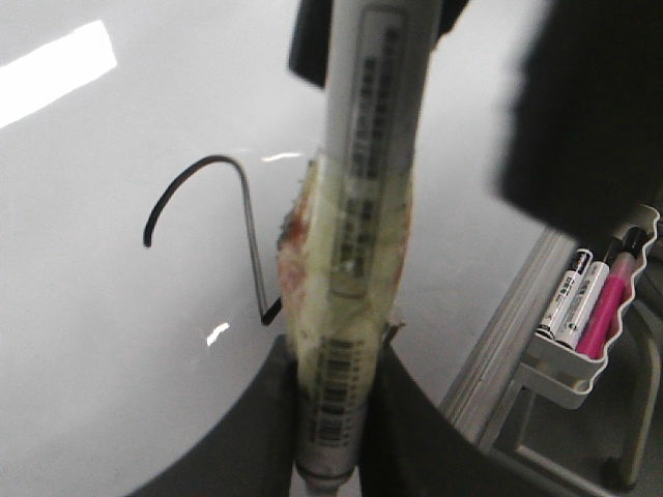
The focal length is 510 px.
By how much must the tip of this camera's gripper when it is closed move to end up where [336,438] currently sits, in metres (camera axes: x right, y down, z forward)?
(0.001, 0.005, -0.023)

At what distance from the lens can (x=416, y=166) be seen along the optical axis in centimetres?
23.0

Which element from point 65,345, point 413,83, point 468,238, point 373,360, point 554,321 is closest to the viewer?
point 413,83

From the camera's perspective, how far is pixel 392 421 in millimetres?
79

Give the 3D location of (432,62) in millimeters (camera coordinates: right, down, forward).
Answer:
(50, -82, 256)

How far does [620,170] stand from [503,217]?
16.5 centimetres

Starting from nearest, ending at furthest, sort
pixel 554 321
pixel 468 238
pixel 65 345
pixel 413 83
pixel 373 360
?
1. pixel 413 83
2. pixel 373 360
3. pixel 65 345
4. pixel 468 238
5. pixel 554 321

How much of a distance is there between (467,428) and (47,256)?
0.513 ft

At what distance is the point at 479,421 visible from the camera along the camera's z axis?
0.648 ft

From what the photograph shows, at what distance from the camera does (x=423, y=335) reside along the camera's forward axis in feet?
0.669

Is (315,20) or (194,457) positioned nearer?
(194,457)

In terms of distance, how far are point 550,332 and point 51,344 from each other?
362mm

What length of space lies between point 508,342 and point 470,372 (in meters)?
0.025

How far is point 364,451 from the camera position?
0.096m

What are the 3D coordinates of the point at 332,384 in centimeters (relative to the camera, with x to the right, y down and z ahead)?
(0.0, 2.7, 8.8)

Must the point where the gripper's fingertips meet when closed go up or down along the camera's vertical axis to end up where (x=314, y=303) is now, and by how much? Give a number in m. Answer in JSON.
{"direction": "up", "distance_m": 0.021}

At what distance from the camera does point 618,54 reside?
0.078m

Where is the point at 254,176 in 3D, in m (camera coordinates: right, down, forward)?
(-0.028, -0.018, 0.182)

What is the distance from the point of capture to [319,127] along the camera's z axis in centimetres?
20.1

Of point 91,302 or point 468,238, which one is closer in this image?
point 91,302

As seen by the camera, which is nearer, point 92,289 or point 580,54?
point 580,54

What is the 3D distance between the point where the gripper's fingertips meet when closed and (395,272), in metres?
0.044

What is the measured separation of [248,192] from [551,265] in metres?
0.157

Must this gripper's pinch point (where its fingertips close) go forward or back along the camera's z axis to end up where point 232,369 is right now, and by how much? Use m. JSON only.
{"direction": "forward", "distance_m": 0.041}

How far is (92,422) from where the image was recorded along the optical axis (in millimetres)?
137

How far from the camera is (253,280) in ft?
0.557
